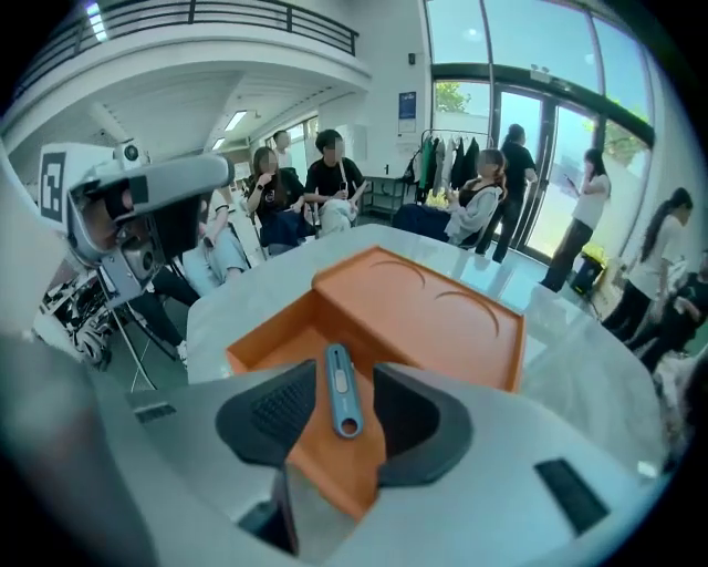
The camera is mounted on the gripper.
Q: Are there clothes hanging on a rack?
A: Yes, in the background
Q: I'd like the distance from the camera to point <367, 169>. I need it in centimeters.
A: Estimated at 278.0 cm.
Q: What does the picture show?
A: A wide-angle view from a gripper holding a small blue-grey tool over an open orange box on a table, with people sitting and standing in a bright room behind.
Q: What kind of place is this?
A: A bright indoor room with tall windows
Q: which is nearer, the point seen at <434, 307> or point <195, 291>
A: I'd say the point seen at <434, 307>.
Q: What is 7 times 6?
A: 42
